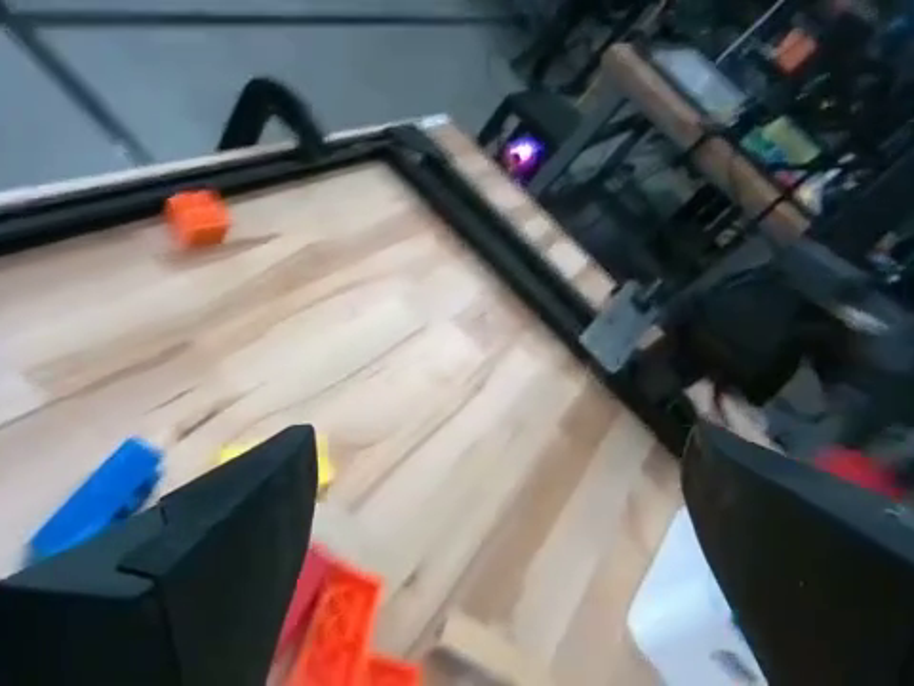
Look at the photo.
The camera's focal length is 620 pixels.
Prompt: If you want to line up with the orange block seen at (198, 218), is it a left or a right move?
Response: Left

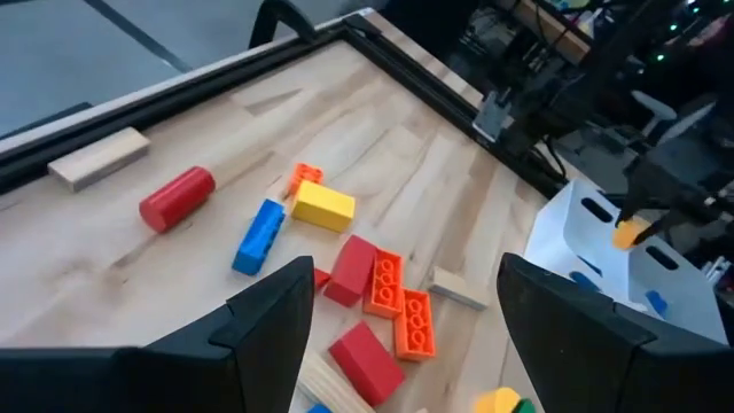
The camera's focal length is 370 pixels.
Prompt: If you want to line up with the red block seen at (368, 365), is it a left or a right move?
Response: Left

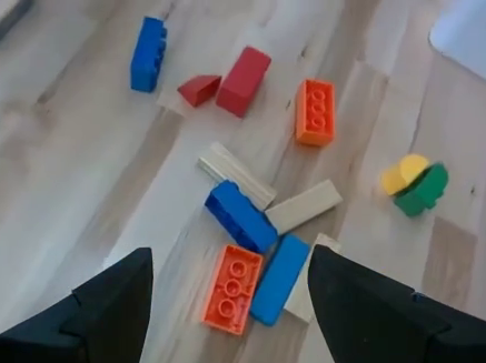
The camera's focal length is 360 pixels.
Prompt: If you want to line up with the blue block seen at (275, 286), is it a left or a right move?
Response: Right

